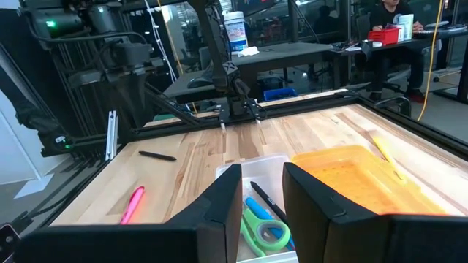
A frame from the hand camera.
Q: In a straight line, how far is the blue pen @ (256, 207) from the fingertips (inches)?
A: 10.1 in
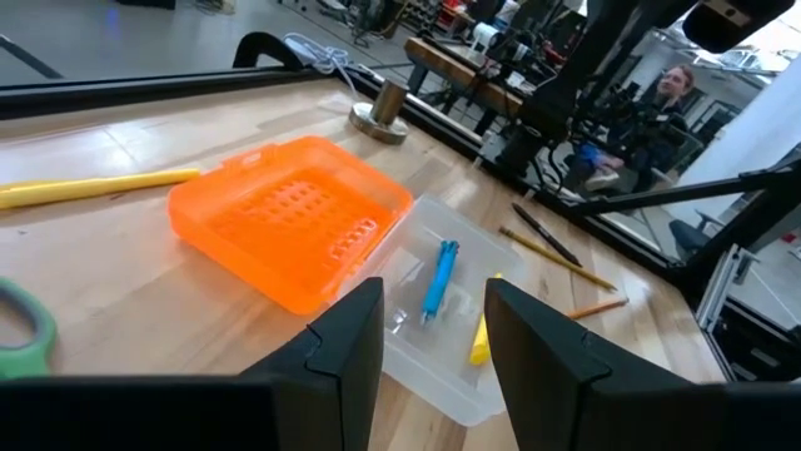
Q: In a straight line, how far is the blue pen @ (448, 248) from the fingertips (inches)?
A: 12.4 in
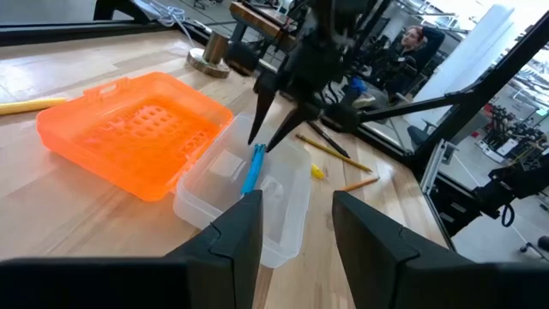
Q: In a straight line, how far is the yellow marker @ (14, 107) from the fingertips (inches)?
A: 12.9 in
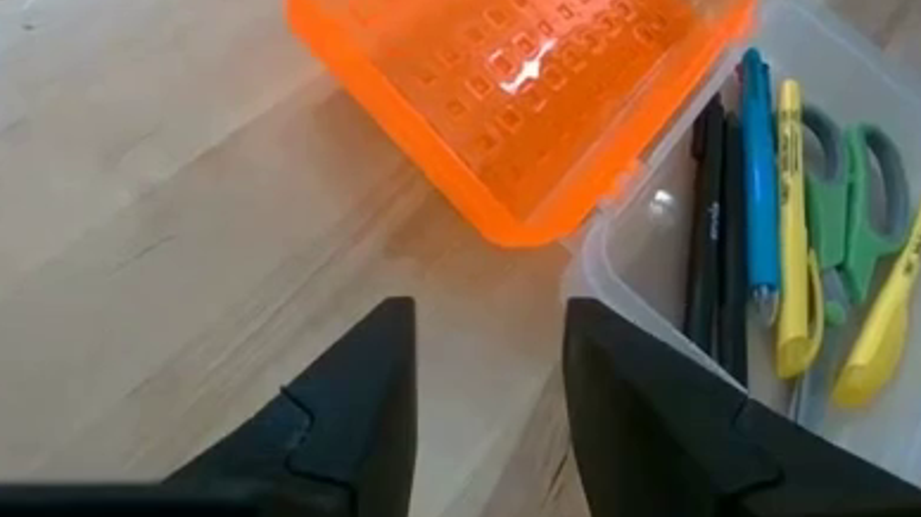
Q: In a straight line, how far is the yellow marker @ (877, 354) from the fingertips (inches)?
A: 10.0 in
